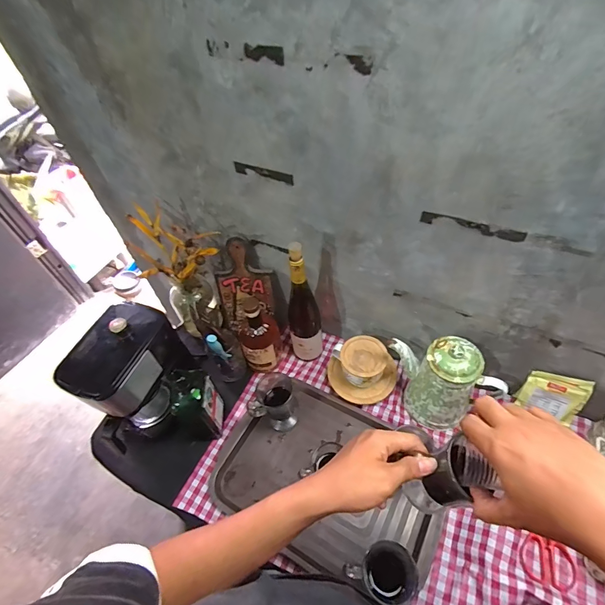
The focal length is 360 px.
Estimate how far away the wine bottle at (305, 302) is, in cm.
76.3
